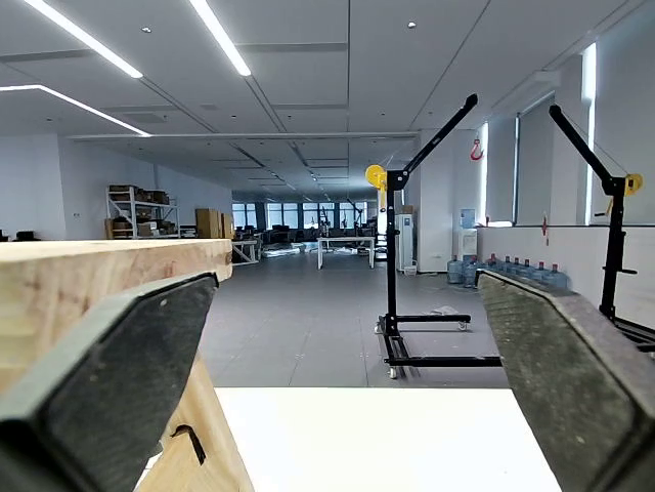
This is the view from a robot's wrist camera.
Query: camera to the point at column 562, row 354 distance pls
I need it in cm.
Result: 6.3
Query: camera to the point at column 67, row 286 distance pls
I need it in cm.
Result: 9.1
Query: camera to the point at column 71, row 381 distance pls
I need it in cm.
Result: 4.8
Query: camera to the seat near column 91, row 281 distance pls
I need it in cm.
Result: 9.8
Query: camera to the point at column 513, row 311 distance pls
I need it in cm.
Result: 8.0
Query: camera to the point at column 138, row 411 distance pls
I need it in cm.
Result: 6.3
